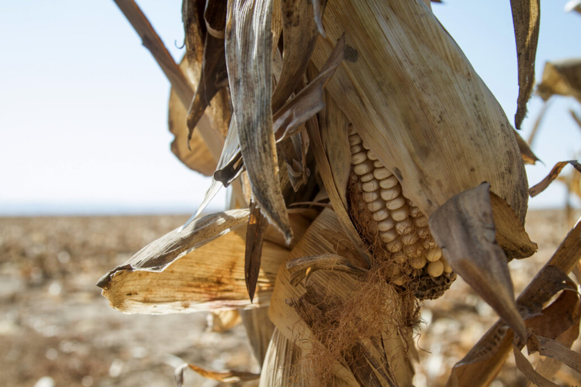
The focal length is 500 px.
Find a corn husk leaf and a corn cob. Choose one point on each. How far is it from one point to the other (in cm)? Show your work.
Corn husk leaf: pixel (193, 270), depth ~ 31.9 cm
Corn cob: pixel (396, 225), depth ~ 25.8 cm
Difference across the image ~ 12.1 cm
Depth difference = 31.9 - 25.8 = 6.1 cm
Straight-line distance = sqrt(difference across the image**2 + depth difference**2) = sqrt(12.1**2 + 6.1**2) = 13.6 cm
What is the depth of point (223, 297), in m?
0.332
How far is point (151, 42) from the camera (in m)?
0.393
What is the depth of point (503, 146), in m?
0.238
